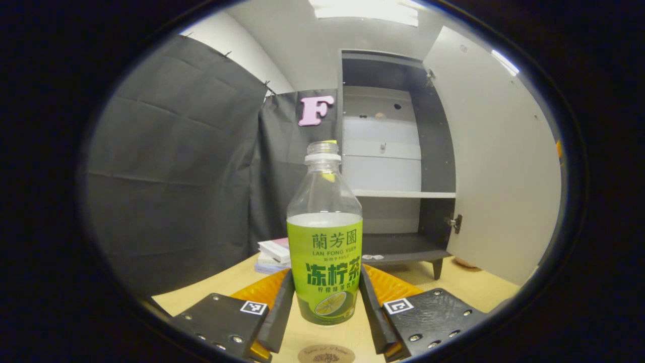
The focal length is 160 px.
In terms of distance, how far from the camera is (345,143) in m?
0.670

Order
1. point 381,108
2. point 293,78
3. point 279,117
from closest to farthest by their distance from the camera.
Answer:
point 381,108 < point 279,117 < point 293,78

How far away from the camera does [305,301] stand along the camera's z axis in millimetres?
94

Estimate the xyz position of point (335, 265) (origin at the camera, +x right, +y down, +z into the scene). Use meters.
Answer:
(0.009, 0.062, 0.094)

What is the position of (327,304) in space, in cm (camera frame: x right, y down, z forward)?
(0.5, 10.4, 9.0)

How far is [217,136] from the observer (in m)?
0.768

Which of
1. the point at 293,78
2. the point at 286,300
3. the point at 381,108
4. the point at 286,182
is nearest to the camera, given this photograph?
the point at 286,300

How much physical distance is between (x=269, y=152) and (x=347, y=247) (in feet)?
3.432

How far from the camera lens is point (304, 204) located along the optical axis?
0.352ft

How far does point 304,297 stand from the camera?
0.313ft

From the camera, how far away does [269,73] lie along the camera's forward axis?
1.730 meters

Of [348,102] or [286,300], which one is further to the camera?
[348,102]

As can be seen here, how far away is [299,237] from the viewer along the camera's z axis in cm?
10.0

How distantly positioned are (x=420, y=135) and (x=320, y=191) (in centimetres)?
71.5

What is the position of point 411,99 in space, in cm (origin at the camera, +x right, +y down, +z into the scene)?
(46.9, -49.8, 62.6)

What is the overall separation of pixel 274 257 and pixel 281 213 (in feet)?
1.708

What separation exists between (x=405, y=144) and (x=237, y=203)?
0.997 metres

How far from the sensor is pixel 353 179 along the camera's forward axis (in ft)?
2.141

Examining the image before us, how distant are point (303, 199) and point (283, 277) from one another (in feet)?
0.251

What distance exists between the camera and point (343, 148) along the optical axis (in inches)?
26.29

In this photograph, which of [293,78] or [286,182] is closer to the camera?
[286,182]

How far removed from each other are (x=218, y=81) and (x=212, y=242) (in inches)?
43.78

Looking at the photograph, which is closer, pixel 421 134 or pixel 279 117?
pixel 421 134
